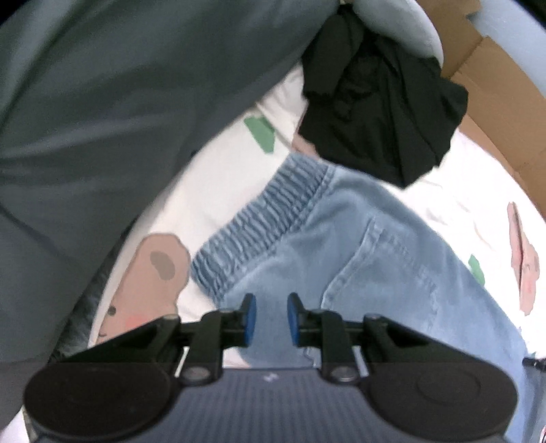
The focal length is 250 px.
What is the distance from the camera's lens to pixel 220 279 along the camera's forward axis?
0.655ft

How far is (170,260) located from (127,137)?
126 mm

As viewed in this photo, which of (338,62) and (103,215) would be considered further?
(338,62)

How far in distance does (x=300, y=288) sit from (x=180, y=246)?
12.4 centimetres

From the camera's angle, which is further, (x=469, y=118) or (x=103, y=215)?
(x=469, y=118)

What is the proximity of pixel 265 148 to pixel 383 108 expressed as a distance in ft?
0.541

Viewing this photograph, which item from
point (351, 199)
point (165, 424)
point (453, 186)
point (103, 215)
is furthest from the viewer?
point (453, 186)

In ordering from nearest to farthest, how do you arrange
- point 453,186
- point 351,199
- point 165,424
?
1. point 165,424
2. point 351,199
3. point 453,186

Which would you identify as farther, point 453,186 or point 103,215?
point 453,186

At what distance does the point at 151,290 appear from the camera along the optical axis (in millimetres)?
222

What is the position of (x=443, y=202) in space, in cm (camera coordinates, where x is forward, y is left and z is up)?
(31.4, -24.5, 4.4)

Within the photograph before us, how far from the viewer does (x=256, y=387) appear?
2.07 inches

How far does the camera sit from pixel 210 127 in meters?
0.240

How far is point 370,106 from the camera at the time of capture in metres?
0.286

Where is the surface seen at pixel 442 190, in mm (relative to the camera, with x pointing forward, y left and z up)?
(317, -246, 63)

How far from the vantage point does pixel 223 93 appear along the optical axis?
0.222 m

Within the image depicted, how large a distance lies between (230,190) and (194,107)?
0.098 meters

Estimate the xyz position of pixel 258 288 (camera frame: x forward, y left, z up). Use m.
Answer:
(0.199, 0.015, -0.045)

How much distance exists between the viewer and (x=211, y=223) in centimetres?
25.3

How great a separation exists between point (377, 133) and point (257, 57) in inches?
6.85

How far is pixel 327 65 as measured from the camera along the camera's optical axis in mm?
272

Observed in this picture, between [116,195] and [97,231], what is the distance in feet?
0.107

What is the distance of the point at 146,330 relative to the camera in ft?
0.261
